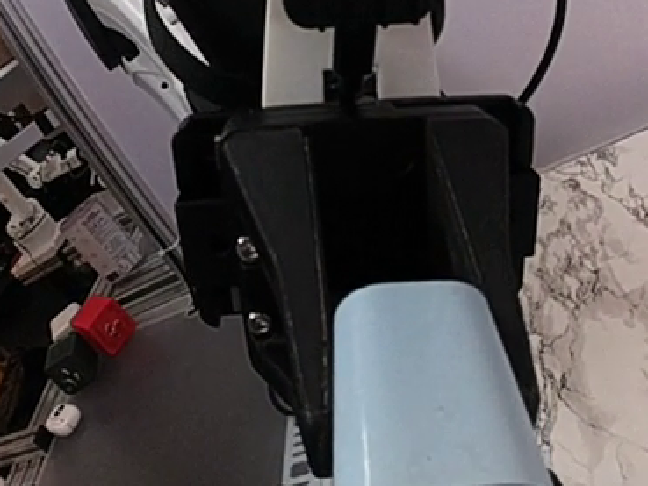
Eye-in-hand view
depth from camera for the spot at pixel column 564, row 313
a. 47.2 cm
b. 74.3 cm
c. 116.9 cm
a
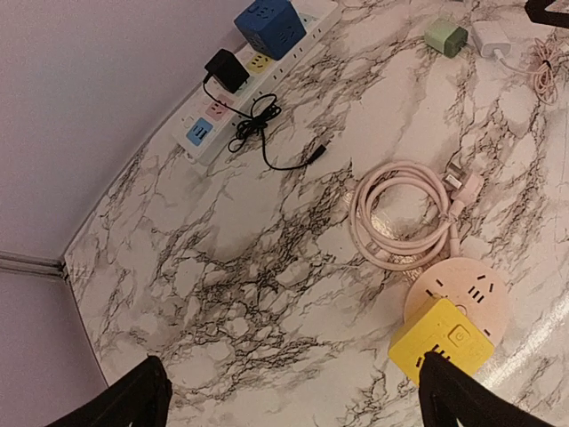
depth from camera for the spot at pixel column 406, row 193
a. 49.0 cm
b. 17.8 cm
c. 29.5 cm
c
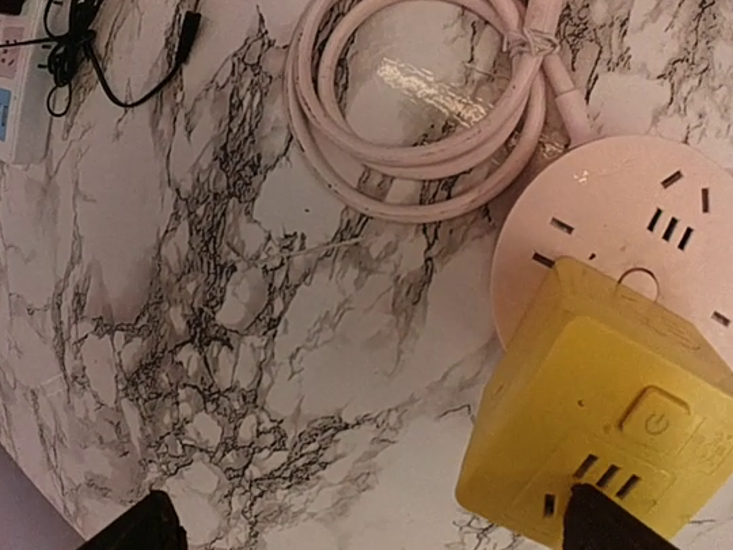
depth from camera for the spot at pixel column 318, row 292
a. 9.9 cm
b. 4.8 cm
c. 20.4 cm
c
